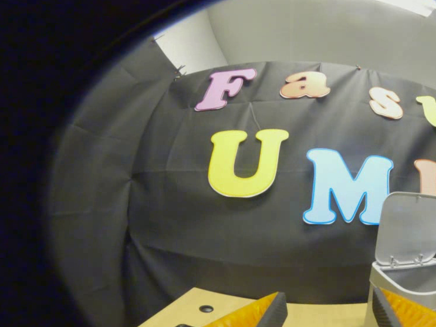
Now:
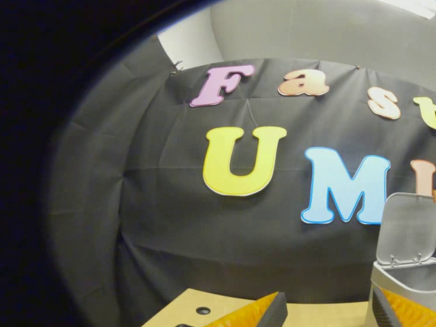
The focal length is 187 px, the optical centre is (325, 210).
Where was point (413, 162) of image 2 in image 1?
[417, 162]
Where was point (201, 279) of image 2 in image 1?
[205, 278]
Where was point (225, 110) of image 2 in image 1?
[229, 114]
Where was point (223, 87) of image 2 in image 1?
[226, 91]
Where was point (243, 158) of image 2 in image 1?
[247, 160]
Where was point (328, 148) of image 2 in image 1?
[330, 150]
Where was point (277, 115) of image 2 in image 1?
[279, 117]
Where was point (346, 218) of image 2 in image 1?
[348, 218]
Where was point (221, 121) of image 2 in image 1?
[225, 125]
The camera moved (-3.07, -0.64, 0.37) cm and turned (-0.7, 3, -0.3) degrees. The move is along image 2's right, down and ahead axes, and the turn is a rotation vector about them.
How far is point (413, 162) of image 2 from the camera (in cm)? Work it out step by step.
Same point in image 1: (417, 162)
Lens distortion: too large to triangulate
Depth ≈ 89.1 cm
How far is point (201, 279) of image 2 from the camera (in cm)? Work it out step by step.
Same point in image 1: (205, 278)
Lens distortion: too large to triangulate
Depth ≈ 65.0 cm
